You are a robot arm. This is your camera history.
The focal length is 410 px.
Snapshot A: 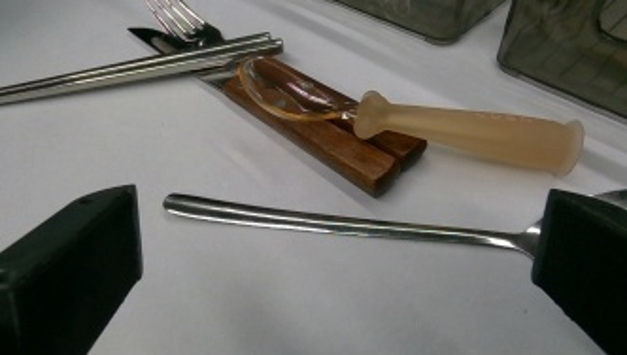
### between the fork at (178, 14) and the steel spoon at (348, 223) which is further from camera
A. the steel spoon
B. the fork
B. the fork

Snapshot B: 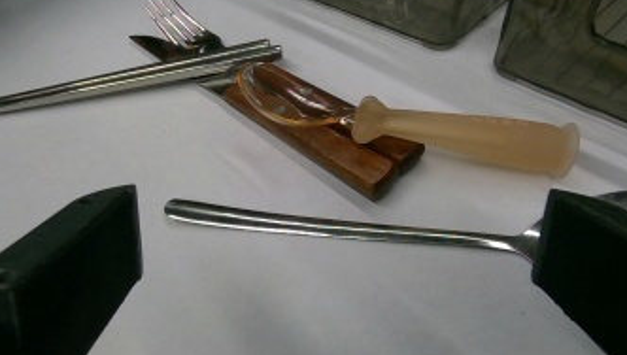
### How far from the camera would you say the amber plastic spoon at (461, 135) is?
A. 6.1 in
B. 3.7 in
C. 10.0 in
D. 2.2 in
A. 6.1 in

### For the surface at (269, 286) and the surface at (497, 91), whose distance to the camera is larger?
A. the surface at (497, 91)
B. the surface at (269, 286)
A. the surface at (497, 91)

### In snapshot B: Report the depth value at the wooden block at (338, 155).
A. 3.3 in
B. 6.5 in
B. 6.5 in

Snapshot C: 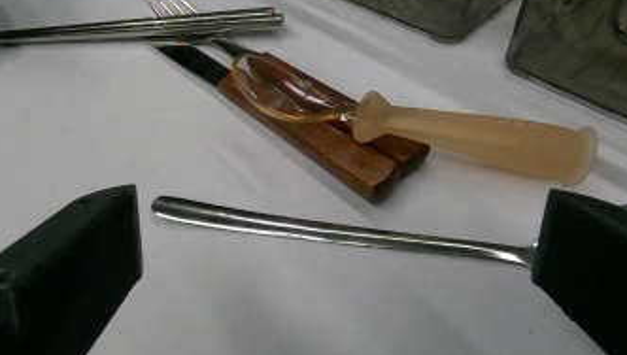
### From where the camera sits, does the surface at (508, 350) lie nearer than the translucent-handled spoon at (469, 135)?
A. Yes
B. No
A. Yes

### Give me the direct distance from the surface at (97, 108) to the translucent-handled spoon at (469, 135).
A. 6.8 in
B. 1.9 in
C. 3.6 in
A. 6.8 in

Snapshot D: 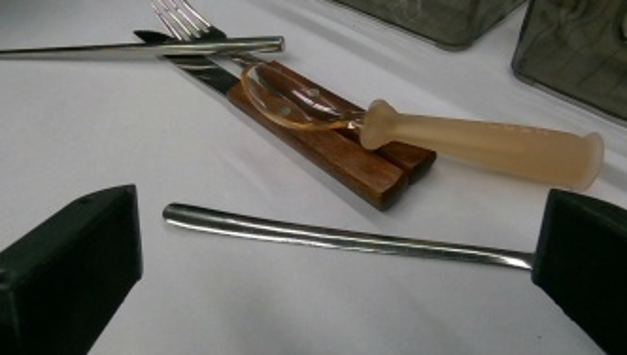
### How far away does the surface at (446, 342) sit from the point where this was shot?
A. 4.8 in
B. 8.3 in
A. 4.8 in

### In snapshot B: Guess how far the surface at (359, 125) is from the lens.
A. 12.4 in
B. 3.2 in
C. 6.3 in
C. 6.3 in

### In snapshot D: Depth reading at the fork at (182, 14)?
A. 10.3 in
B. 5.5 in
A. 10.3 in

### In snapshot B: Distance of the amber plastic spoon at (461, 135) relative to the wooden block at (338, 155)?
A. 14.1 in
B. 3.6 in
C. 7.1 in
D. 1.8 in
D. 1.8 in

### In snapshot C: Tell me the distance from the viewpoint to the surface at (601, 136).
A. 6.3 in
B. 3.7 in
A. 6.3 in

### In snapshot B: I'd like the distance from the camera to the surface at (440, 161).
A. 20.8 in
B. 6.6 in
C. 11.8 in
B. 6.6 in

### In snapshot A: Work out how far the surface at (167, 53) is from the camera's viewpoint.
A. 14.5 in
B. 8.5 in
B. 8.5 in

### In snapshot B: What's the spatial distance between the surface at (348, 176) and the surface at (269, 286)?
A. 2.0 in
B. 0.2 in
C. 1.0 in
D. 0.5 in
A. 2.0 in

